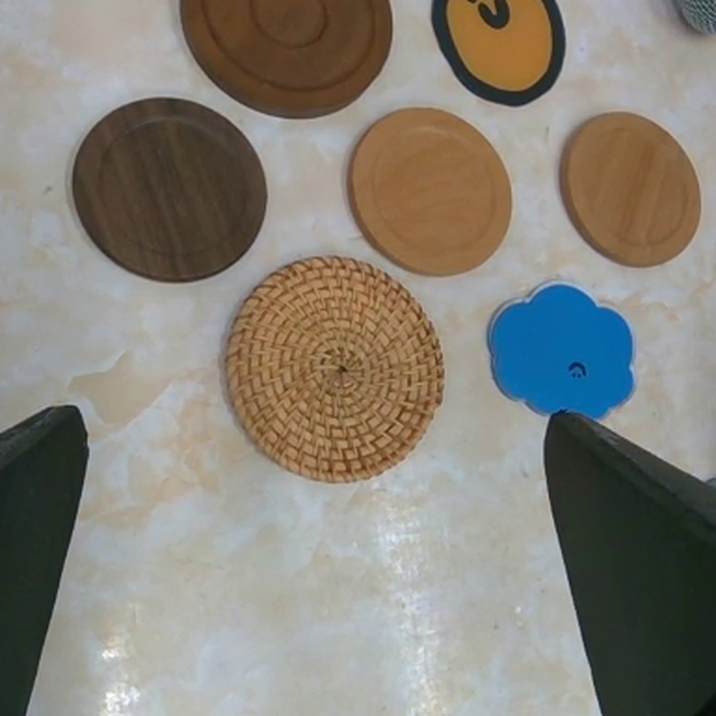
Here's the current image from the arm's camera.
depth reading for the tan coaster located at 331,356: 38.2 cm
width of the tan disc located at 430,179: 8.9 cm
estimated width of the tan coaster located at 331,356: 10.6 cm
